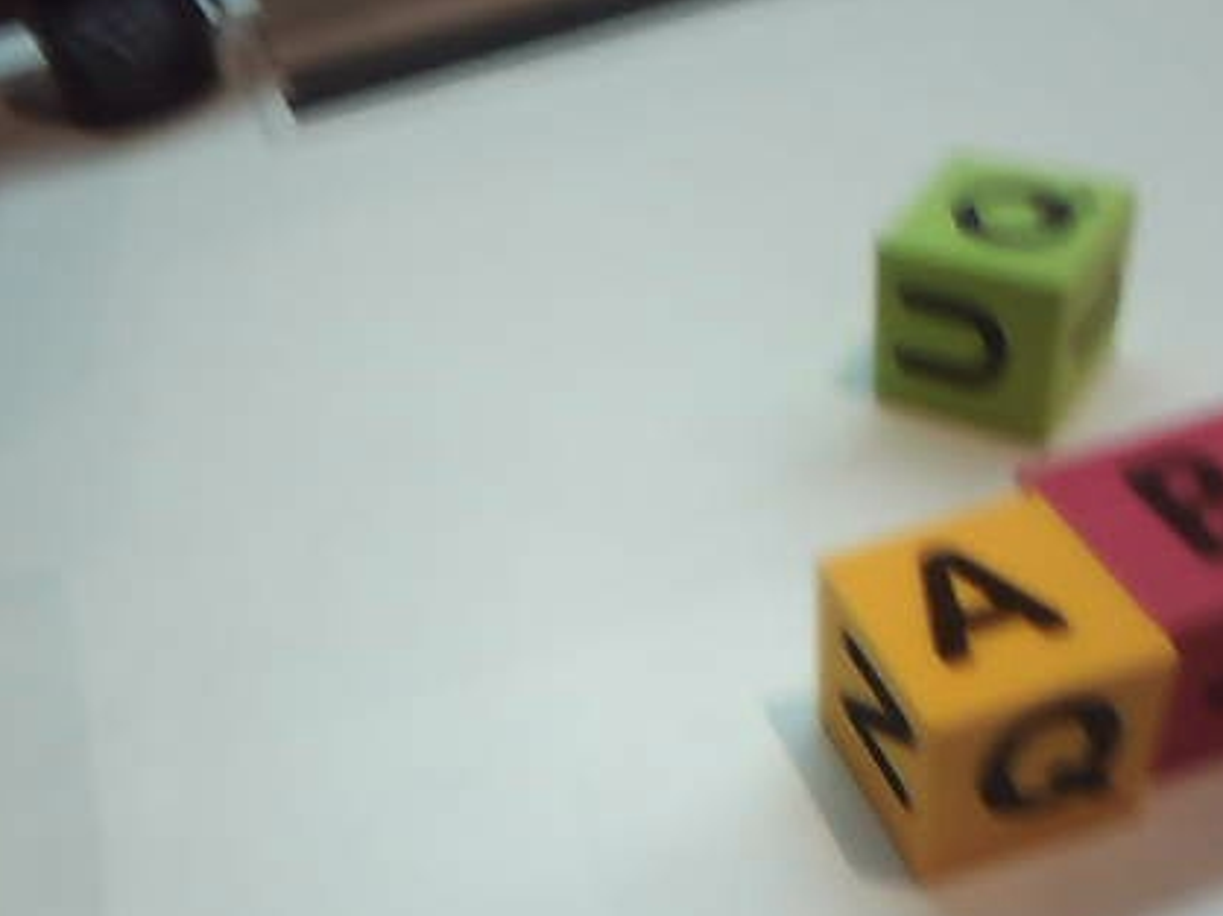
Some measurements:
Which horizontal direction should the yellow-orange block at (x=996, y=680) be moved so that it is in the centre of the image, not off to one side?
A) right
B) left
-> B)
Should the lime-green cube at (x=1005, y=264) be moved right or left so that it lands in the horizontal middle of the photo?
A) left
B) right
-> A)
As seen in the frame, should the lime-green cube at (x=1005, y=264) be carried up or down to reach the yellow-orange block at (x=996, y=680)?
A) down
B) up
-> A)
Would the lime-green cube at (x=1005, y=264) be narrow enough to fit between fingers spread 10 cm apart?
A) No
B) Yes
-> B)
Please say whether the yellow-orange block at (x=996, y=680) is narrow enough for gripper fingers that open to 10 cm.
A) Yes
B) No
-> A)
